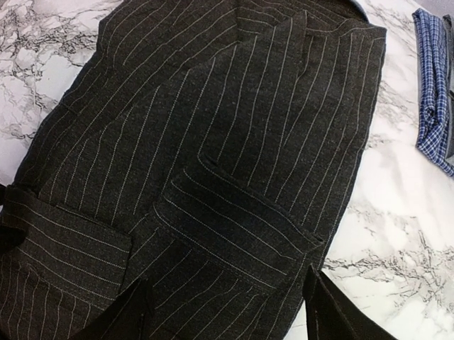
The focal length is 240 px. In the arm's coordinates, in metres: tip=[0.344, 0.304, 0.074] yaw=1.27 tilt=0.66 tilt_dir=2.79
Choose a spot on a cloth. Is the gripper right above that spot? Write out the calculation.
Cloth: pixel (197, 175)
Spot straight below the gripper: (220, 269)
Error right in the picture ≈ -0.012 m
Error up in the picture ≈ 0.057 m
Picture right, in the arm's axes = (cos(yaw), sin(yaw)) = (cos(1.27), sin(1.27)) = (0.296, 0.955)
Picture up, in the arm's axes = (-sin(yaw), cos(yaw)) = (-0.955, 0.296)
Move = error right × picture right + error up × picture up = -0.012 × (0.296, 0.955) + 0.057 × (-0.955, 0.296) = (-0.058, 0.005) m
New position = tip + move = (0.344, 0.304) + (-0.058, 0.005) = (0.286, 0.309) m
Distance to move = √((-0.058)² + 0.005²) = 0.058 m
Lined up (within 0.02 m)? 0.058 ≥ 0.02, so no
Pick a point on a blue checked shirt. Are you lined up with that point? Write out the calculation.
Blue checked shirt: pixel (430, 137)
Spot straight below the gripper: (220, 269)
Error right in the picture ≈ 0.191 m
Error up in the picture ≈ 0.089 m
Picture right, in the arm's axes = (cos(yaw), sin(yaw)) = (cos(1.27), sin(1.27)) = (0.296, 0.955)
Picture up, in the arm's axes = (-sin(yaw), cos(yaw)) = (-0.955, 0.296)
Move = error right × picture right + error up × picture up = 0.191 × (0.296, 0.955) + 0.089 × (-0.955, 0.296) = (-0.028, 0.209) m
New position = tip + move = (0.344, 0.304) + (-0.028, 0.209) = (0.316, 0.513) m
Distance to move = √((-0.028)² + 0.209²) = 0.211 m
Lined up (within 0.02 m)? 0.211 ≥ 0.02, so no
